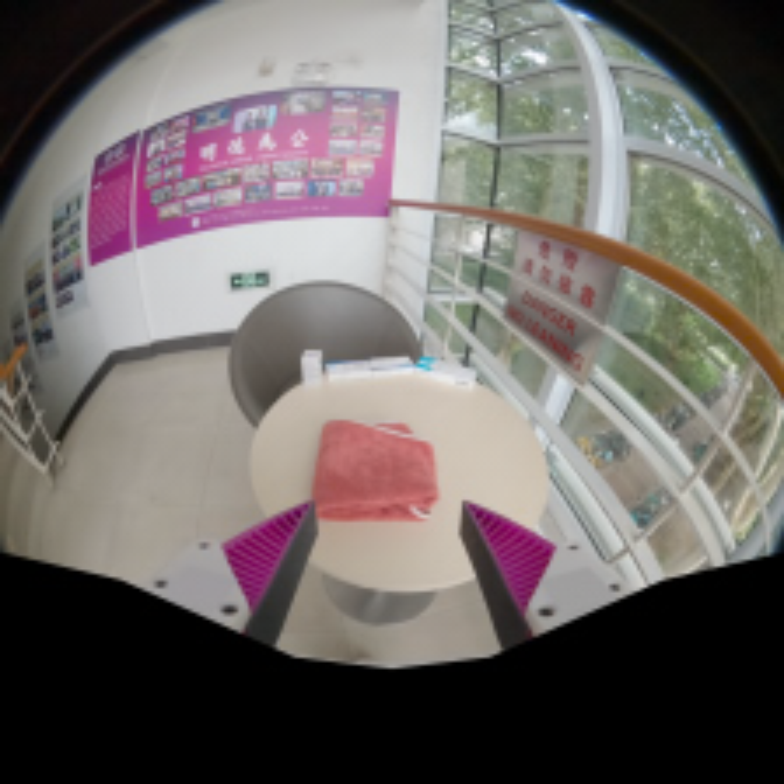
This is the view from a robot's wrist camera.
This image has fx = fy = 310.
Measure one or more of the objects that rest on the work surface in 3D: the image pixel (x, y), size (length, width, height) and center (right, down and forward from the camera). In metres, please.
1. red towel: [365, 474]; [0.196, 0.184, 0.055]; [-0.025, 0.127, 0.503] m

